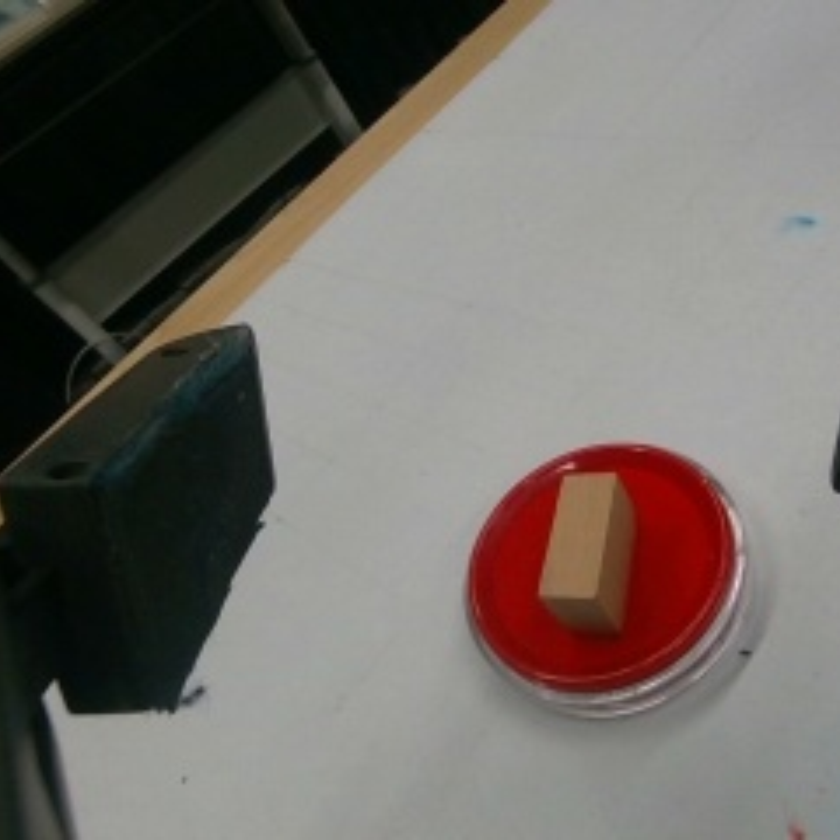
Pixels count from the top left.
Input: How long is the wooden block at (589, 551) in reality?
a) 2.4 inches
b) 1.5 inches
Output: b)
